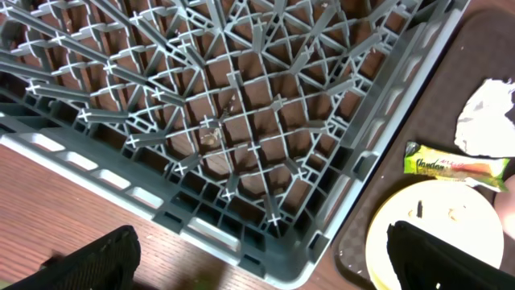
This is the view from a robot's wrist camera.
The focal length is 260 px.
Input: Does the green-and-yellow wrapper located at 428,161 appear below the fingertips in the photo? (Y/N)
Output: N
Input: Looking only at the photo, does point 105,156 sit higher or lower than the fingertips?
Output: higher
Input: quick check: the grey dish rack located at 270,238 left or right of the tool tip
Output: right
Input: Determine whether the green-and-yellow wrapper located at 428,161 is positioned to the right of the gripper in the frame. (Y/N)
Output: Y
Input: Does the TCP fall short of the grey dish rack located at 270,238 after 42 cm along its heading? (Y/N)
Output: N
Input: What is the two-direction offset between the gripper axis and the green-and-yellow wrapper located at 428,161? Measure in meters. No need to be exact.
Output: right 0.23 m, down 0.10 m
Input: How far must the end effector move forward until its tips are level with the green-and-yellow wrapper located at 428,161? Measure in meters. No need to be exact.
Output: 0.23 m
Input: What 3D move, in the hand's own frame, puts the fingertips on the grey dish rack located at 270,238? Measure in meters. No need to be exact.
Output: right 0.02 m, down 0.18 m, forward 0.18 m
